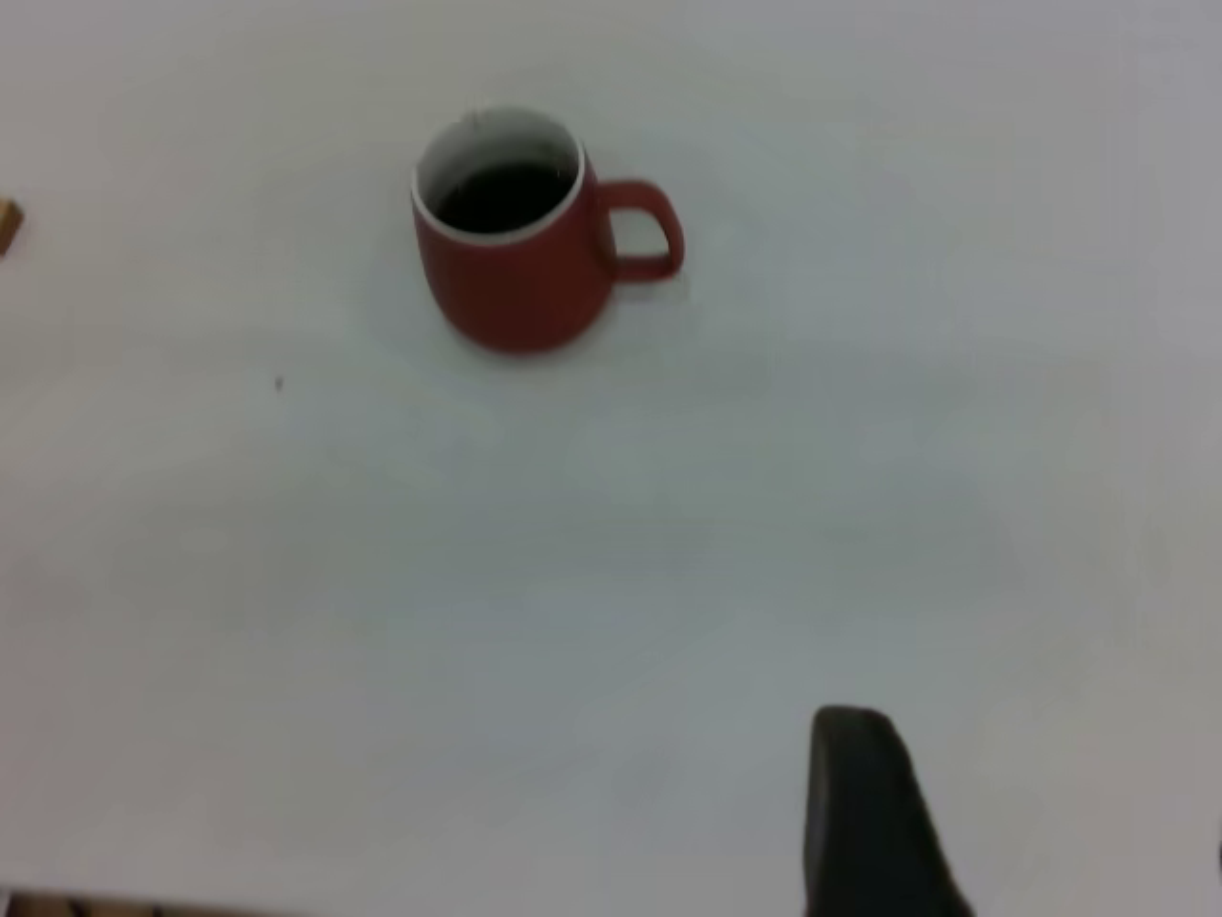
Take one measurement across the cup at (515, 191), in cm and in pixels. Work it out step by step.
True size ≈ 11.7 cm
Edges: (467, 115), (595, 319)
Size in pixels = √((595 − 467)² + (319 − 115)²) = 241 px
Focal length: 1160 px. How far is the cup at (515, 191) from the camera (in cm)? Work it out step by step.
Distance from the camera = focal length × true size ÷ size in pixels = 1160 × 11.7 ÷ 241 = 56.3 cm
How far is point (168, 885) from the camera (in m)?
0.470
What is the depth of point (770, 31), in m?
0.678
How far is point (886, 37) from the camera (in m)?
0.670
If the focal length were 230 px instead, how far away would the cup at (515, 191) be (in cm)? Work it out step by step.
Distance from the camera = focal length × true size ÷ size in pixels = 230 × 11.7 ÷ 241 = 11.2 cm
